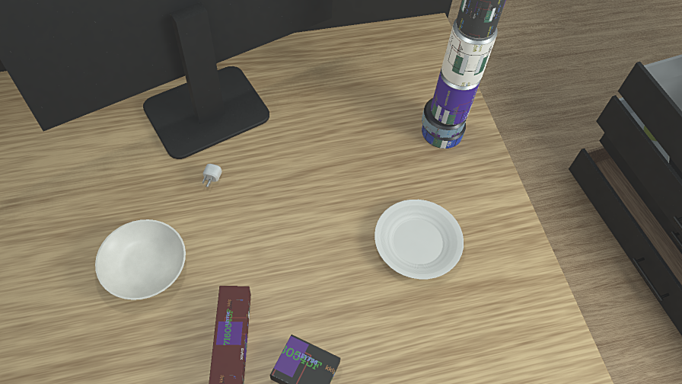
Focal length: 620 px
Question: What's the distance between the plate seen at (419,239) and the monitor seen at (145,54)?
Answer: Approximately 58.1 centimeters.

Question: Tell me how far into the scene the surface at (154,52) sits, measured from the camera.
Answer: The depth is 106.3 centimeters.

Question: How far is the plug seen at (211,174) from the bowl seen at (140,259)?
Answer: ~20.1 centimeters

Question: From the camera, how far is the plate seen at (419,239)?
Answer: Depth: 113.0 centimeters.

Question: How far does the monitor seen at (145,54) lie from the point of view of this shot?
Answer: Close to 105.5 centimeters.

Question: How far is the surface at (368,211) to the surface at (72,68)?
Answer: approx 56.4 centimeters

